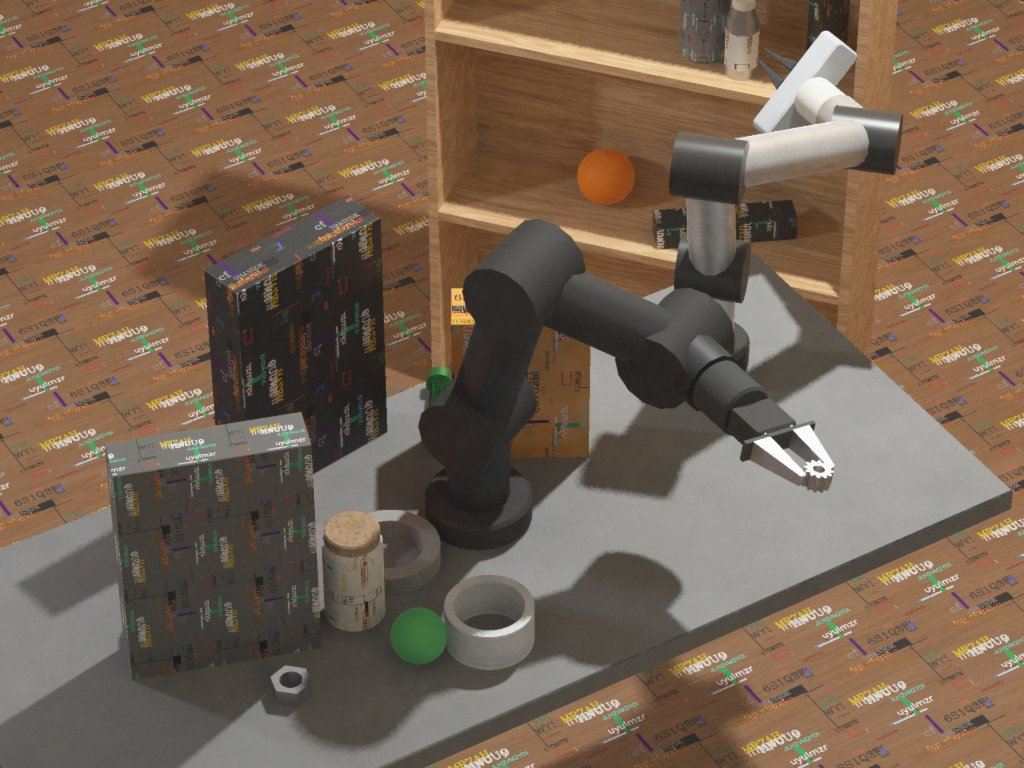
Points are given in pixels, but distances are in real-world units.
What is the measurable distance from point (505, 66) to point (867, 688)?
3.303 feet

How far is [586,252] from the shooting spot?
17.138ft

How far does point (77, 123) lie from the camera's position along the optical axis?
575.4 centimetres

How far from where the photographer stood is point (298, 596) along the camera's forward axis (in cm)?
380.4

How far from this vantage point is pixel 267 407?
12.990 ft

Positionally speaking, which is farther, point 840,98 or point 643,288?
point 643,288

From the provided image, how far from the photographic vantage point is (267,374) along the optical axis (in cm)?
393.2

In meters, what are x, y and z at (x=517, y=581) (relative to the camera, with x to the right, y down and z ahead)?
(0.006, 0.210, 3.869)

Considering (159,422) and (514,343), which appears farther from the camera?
(159,422)

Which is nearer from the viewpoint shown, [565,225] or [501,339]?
[501,339]

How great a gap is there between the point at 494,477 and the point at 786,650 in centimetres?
100.7

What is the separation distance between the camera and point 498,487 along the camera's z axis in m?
3.96

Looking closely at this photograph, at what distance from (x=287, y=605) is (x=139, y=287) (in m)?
1.70

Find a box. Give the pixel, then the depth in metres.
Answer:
(215,544), 3.730 metres

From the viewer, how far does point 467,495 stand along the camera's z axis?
3956mm

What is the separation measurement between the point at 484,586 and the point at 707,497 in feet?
1.02

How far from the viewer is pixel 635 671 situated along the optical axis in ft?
12.68

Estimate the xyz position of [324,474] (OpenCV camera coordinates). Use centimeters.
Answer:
(-21.0, 10.1, 407.3)
